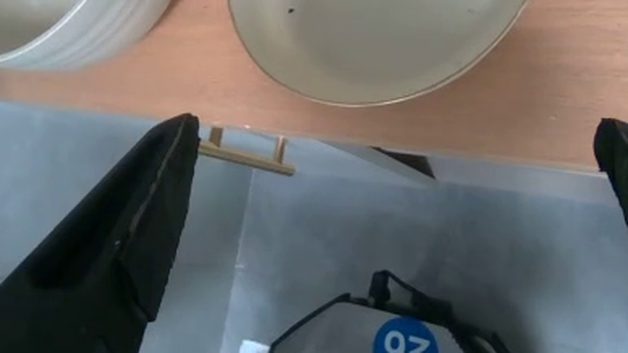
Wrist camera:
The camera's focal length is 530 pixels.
Let me check the distance from the surface at column 185, row 52 to the surface at column 23, row 227. Give it in centimetres.

~50.8 centimeters

Estimate depth: the surface at column 543, row 319. Give it in centimetres.

~87.5 centimeters

Which is closer to the camera if you compare the surface at column 161, row 0 and the surface at column 60, row 75?

the surface at column 161, row 0

What is the true 3D distance from the surface at column 345, row 8 to the surface at column 335, row 251 in centimetres?

~83.1 centimeters

What's the camera depth reading for the surface at column 185, row 52 in centimetres?

~30.1 centimeters

